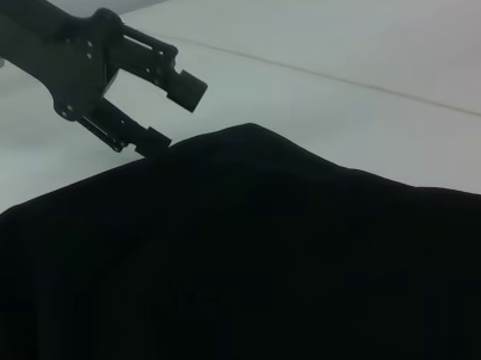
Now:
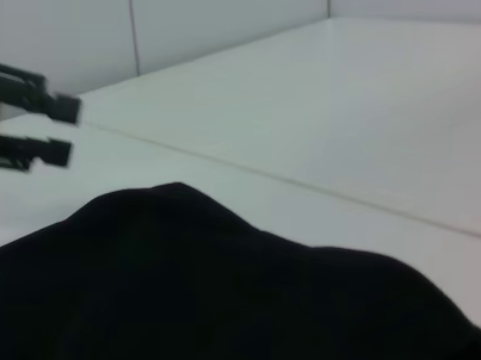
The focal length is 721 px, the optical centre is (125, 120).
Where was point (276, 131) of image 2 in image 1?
[353, 39]
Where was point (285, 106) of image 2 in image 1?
[363, 15]
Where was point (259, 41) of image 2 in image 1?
out of view
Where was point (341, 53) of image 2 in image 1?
out of view
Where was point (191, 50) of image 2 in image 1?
out of view
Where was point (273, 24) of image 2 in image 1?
out of view
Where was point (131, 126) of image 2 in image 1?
[203, 36]
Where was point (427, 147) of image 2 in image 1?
out of view
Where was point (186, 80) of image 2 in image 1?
out of view
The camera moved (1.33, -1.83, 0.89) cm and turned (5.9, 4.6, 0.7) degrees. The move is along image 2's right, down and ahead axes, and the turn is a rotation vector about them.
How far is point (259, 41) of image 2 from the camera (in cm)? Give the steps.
Same point in image 1: out of view, so can't triangulate
Depth by eye ≈ 117.6 cm
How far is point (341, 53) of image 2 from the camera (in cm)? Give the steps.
Same point in image 1: out of view, so can't triangulate
Depth by eye ≈ 102.4 cm
